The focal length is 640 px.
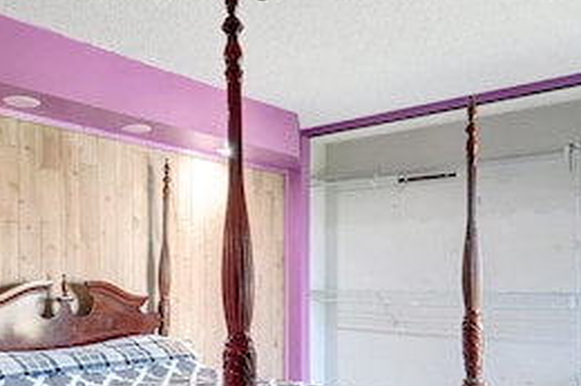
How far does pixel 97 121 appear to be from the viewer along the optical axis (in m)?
3.74

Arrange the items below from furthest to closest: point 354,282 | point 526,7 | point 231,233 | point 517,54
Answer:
point 354,282, point 517,54, point 526,7, point 231,233

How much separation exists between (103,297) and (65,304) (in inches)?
10.2

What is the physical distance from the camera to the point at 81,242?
147 inches

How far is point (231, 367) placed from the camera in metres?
1.56

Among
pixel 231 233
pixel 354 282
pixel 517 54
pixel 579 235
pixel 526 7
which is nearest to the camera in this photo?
pixel 231 233

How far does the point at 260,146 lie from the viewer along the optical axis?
14.8ft

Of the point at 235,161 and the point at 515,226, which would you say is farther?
the point at 515,226

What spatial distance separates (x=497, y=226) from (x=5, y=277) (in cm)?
331

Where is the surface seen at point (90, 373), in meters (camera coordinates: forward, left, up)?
(3.18, 1.05, -0.95)

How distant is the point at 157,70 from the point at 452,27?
63.7 inches

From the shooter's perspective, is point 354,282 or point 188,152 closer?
point 188,152

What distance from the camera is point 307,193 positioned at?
17.1 ft

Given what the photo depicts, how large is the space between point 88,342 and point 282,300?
1902 mm

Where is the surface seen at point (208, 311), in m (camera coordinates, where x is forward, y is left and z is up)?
(4.49, 0.60, -0.86)

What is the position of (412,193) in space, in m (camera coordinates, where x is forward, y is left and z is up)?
(5.14, -0.94, -0.03)

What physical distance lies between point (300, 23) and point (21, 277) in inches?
78.5

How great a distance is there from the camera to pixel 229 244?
1666mm

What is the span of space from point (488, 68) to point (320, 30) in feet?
3.77

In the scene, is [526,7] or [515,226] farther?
[515,226]

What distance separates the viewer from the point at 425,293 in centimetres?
496

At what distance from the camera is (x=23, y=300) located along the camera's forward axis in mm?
3299

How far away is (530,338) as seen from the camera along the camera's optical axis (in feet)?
14.8
